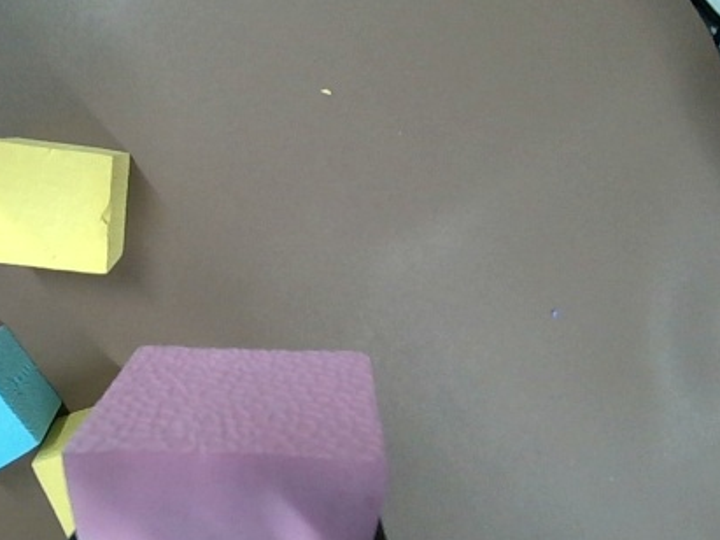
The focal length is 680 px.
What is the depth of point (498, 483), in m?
0.451
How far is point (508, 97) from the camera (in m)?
0.390
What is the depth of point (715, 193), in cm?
41.3
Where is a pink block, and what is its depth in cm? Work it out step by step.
Position in the image: (226, 470)
Endpoints: (77, 529), (374, 529)
Apparent size = 374 - 77 = 297 px
Real size ~ 5.4 cm
Distance = focal length * real size / apparent size = 680 * 5.4 / 297 = 12.4 cm
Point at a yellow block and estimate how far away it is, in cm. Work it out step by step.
Position in the image: (51, 195)
Endpoints: (48, 268), (57, 143)
Apparent size = sqrt((57 - 48)**2 + (268 - 143)**2) = 125 px
Real size ~ 6.0 cm
Distance = focal length * real size / apparent size = 680 * 6.0 / 125 = 32.6 cm
